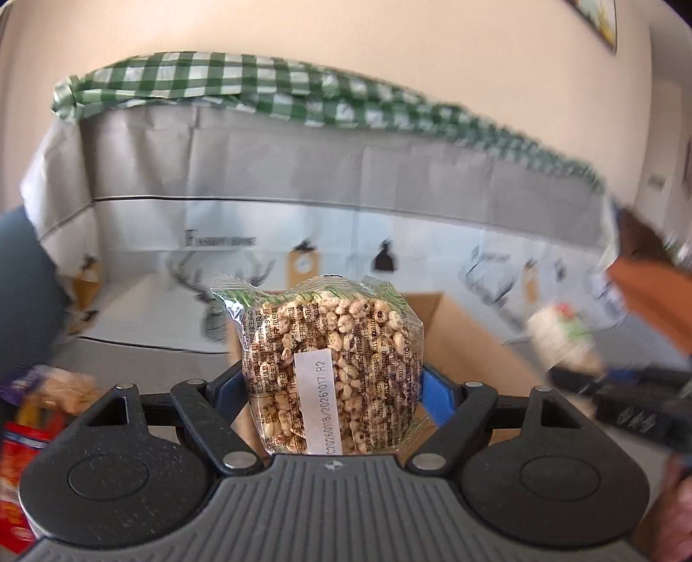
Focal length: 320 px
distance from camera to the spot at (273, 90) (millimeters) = 483
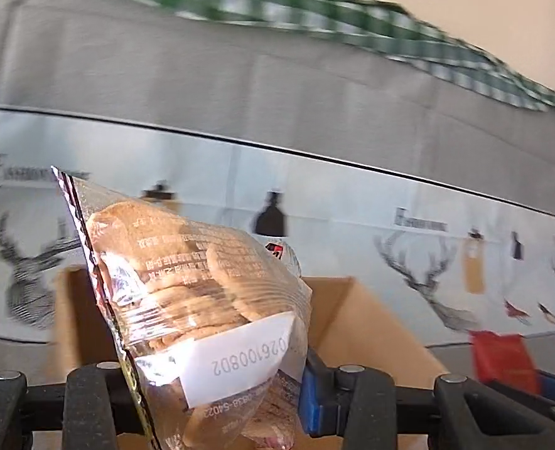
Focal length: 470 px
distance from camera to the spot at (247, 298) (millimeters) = 119
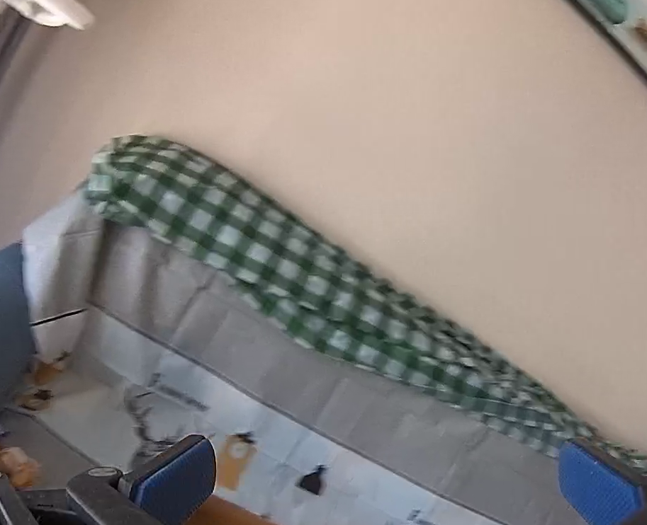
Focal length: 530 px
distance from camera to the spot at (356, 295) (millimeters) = 1029
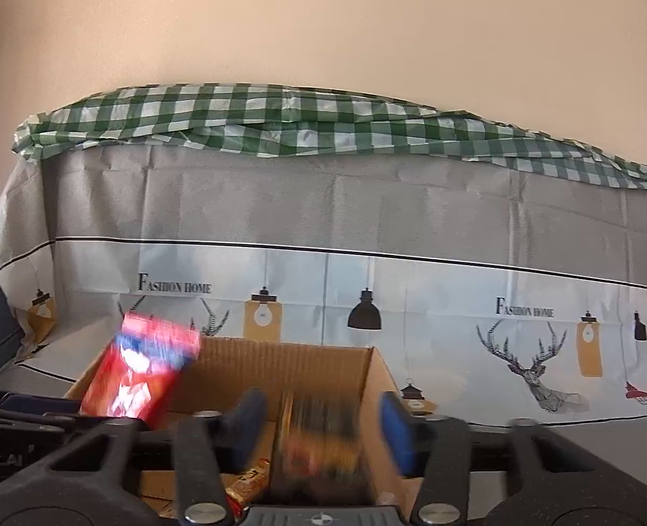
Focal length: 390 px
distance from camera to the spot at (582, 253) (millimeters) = 667
